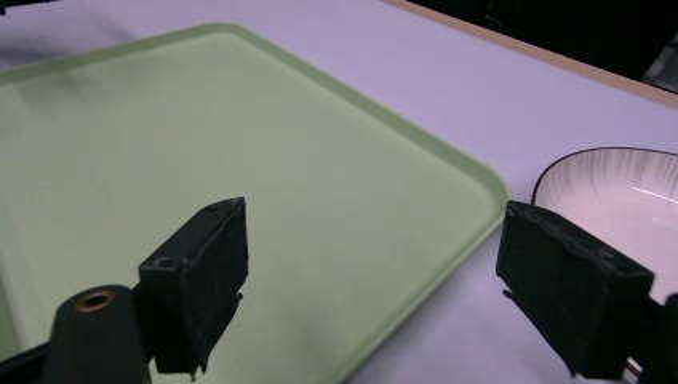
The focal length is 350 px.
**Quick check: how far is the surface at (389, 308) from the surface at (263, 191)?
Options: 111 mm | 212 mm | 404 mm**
111 mm

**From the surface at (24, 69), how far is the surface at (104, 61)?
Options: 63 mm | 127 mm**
63 mm

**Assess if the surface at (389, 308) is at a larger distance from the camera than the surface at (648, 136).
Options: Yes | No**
No

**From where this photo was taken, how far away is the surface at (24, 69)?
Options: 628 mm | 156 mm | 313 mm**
313 mm

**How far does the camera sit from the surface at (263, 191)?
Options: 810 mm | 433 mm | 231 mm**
231 mm

